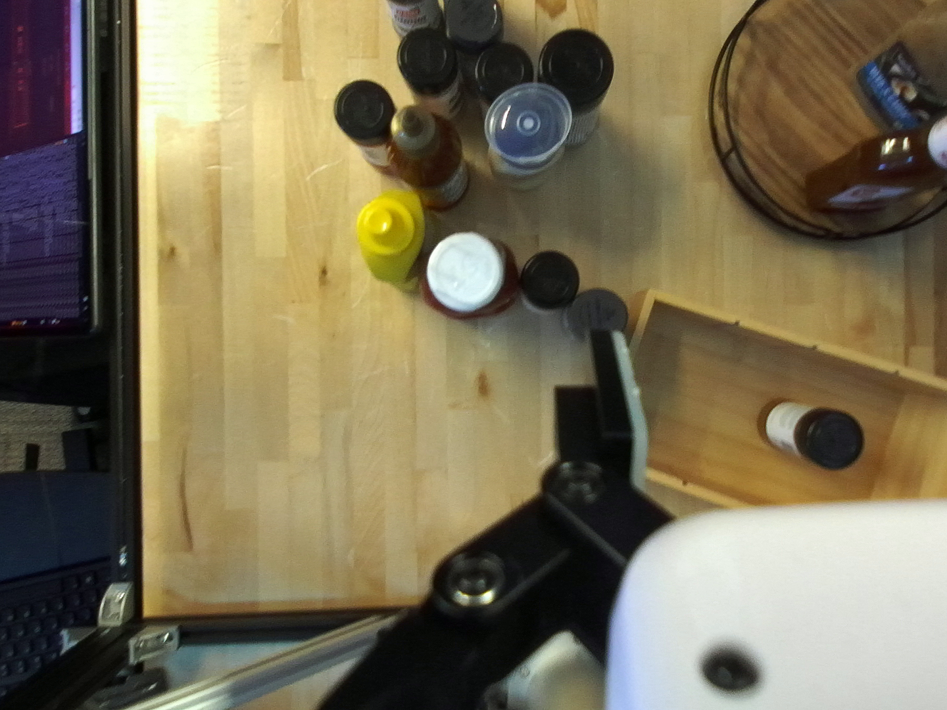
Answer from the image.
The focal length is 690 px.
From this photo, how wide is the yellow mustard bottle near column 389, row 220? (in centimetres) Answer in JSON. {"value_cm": 4.6}
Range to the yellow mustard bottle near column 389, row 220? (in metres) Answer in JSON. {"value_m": 0.472}
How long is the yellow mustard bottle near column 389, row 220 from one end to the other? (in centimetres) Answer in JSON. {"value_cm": 6.9}
